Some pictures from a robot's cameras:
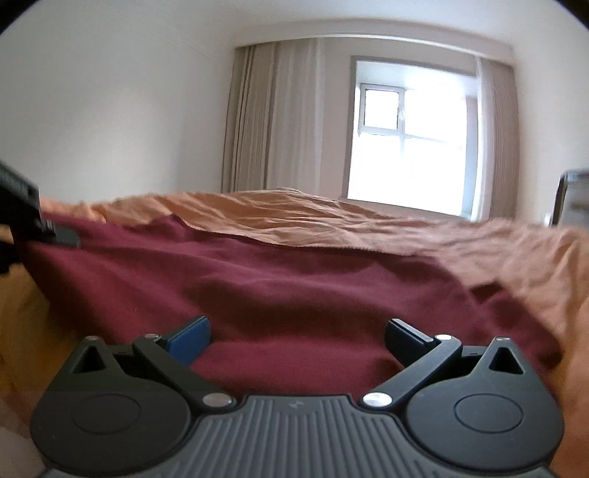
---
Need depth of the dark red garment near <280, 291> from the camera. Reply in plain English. Roughly 0.6 feet.
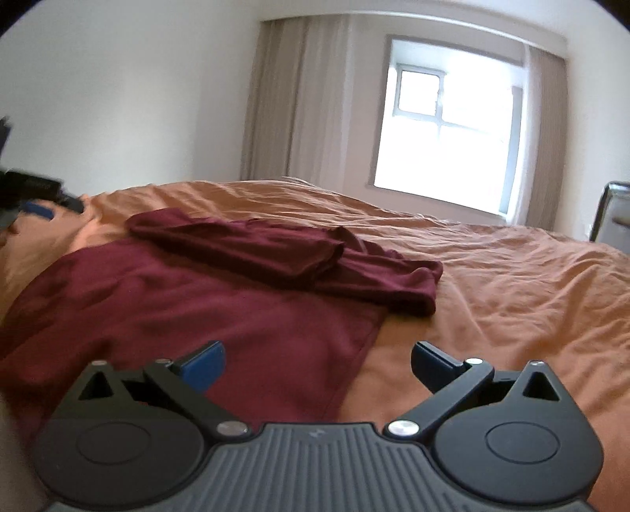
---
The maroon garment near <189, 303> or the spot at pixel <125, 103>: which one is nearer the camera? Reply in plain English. The maroon garment near <189, 303>, I think.
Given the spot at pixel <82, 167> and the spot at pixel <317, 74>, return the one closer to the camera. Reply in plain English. The spot at pixel <82, 167> is in front.
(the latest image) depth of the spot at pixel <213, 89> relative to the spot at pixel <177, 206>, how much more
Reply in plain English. Around 5.2 feet, I think.
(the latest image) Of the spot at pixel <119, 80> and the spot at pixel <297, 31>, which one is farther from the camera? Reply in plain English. The spot at pixel <297, 31> is farther.
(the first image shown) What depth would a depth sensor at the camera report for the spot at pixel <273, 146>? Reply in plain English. Its depth is about 9.4 feet.
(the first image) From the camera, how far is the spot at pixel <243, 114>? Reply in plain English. Roughly 9.4 feet.
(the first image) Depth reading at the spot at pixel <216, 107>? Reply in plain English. Approximately 8.7 feet.
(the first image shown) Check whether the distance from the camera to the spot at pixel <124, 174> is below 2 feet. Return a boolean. False
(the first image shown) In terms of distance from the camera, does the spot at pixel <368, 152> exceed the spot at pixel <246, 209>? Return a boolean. True
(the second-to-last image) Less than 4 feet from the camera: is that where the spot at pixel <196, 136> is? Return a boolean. False
